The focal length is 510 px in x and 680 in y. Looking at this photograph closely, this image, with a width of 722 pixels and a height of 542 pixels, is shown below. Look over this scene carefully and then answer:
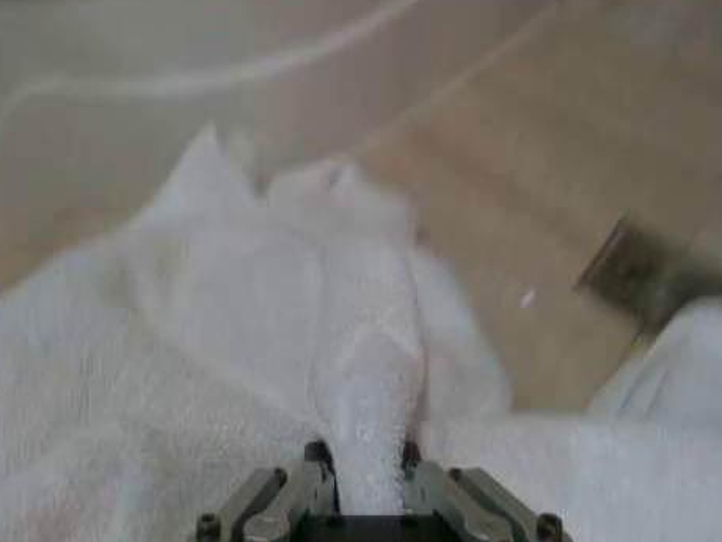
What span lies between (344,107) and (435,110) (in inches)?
4.71

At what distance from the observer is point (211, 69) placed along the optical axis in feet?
1.394

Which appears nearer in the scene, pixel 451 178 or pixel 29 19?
pixel 29 19

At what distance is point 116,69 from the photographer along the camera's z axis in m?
0.397

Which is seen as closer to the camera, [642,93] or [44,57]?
[44,57]

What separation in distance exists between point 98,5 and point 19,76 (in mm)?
75

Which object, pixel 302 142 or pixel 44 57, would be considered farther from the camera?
pixel 302 142

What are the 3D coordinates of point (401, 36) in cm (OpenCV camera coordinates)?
(4.1, -18.0, 53.4)

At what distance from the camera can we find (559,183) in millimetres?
506

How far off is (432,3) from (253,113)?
0.741 ft

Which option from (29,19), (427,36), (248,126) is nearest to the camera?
(29,19)

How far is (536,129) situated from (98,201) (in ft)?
1.438

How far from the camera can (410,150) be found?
53.3 centimetres

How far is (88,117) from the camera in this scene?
0.403 meters

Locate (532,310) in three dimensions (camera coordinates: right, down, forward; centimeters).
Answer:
(13.6, 2.3, 41.0)

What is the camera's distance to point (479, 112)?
1.887ft

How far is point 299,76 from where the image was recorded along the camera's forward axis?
467 mm

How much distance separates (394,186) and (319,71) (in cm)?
10.7

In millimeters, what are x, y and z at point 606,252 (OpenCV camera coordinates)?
(212, -12, 452)

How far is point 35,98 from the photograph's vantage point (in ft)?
1.280

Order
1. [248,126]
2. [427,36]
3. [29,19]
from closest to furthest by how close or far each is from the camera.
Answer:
[29,19], [248,126], [427,36]

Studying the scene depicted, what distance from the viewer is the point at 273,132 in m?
0.472

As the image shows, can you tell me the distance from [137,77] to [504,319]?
0.324 m
